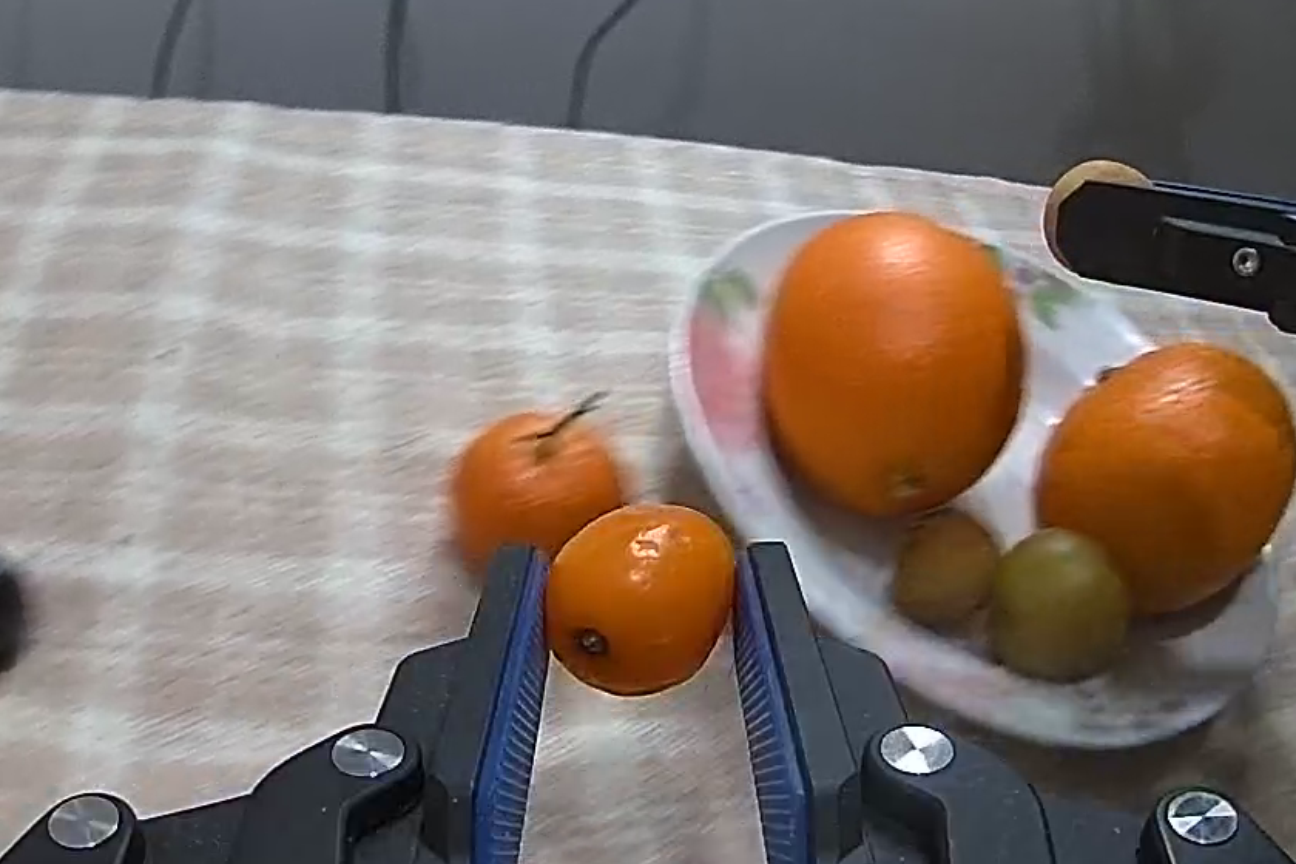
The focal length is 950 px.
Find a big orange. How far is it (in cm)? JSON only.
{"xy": [895, 323], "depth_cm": 20.0}
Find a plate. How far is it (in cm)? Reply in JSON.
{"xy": [1187, 664], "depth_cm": 18.8}
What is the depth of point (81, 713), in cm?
14.5
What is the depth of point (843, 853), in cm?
7.2
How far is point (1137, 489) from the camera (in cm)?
18.8
